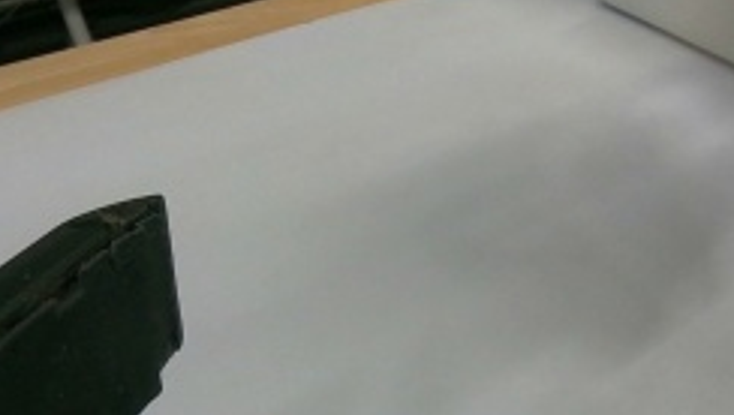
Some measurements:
* **the point at (x=124, y=70) camera range:** 439 mm
* **depth order the point at (x=672, y=103) vs the point at (x=103, y=413) - farther:** The point at (x=672, y=103)
* **range to the point at (x=524, y=85):** 366 mm
